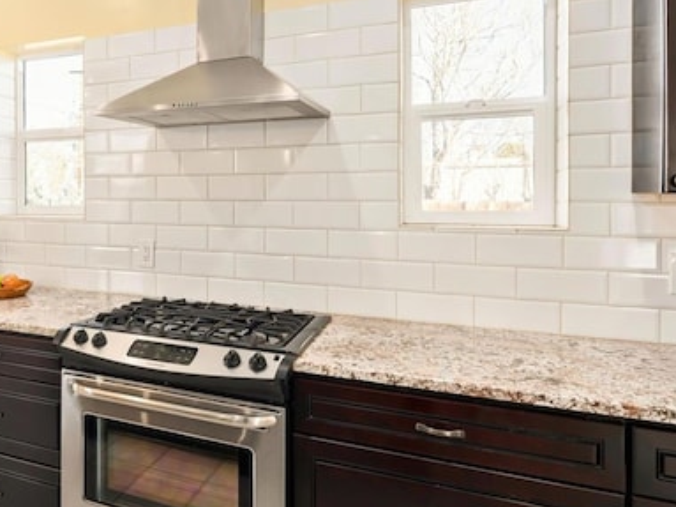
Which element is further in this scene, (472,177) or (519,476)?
(472,177)

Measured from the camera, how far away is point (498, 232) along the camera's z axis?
231 cm

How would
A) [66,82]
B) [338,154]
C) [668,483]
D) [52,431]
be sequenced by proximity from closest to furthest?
[668,483] → [52,431] → [338,154] → [66,82]

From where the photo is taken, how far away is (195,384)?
5.94ft

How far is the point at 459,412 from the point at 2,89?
2.91 metres

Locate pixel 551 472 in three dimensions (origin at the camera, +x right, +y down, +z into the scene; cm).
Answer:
(53, 56, 156)

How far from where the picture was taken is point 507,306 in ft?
7.55

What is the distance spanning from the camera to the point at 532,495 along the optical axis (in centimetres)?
158

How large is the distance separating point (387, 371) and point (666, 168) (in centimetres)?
100

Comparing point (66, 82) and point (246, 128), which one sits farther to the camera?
point (66, 82)

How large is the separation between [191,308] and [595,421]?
1.54 m

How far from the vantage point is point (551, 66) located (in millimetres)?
2364

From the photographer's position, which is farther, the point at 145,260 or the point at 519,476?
the point at 145,260

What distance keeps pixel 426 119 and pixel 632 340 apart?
1.12 meters

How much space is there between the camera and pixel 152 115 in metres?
2.28

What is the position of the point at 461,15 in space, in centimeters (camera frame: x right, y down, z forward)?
(48, -96, 246)

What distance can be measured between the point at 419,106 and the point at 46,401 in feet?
6.19

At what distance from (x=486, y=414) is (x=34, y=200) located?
269cm

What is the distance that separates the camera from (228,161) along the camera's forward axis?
2588mm

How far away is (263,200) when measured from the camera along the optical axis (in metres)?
2.56

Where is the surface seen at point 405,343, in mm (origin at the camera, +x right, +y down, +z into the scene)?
(217, 304, 2019)

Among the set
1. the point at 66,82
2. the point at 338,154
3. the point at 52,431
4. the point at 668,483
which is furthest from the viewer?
the point at 66,82

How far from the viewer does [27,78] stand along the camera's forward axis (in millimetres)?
3109
